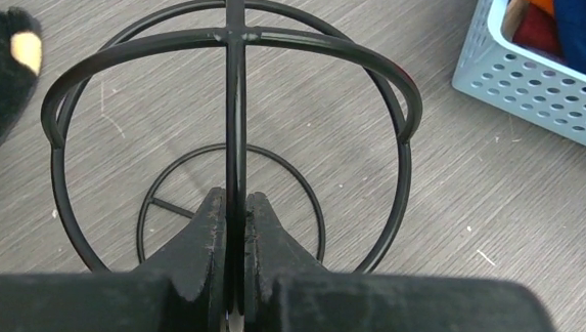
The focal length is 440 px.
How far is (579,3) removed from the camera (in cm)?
34.9

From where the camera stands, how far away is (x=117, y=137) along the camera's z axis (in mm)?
346

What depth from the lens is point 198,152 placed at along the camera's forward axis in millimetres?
353

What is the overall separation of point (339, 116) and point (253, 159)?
3.33 inches

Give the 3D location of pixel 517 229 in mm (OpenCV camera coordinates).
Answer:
(180, 50, 382)

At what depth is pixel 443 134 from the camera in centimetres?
39.7

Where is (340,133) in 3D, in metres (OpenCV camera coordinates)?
(0.038, -0.027, 0.381)

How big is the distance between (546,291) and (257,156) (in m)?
0.248

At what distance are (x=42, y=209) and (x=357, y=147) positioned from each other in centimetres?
25.7

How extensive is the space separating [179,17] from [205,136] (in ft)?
0.390

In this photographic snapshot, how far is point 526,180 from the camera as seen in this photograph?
397mm

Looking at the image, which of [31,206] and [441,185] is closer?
[31,206]

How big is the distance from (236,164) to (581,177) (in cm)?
39.1

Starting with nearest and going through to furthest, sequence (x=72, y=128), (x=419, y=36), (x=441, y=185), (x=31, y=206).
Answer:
(x=31, y=206)
(x=72, y=128)
(x=441, y=185)
(x=419, y=36)

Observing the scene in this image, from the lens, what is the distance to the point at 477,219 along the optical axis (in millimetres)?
378

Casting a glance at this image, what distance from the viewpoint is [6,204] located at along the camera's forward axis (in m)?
0.314

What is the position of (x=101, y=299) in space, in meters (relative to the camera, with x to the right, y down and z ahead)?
(-0.014, 0.010, 0.032)

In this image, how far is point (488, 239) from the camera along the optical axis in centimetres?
37.5

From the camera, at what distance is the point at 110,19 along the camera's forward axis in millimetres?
376

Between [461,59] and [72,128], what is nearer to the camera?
[72,128]

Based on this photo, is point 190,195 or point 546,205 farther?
point 546,205

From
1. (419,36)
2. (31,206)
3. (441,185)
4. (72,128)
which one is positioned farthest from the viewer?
(419,36)

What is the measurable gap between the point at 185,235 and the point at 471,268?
0.317m
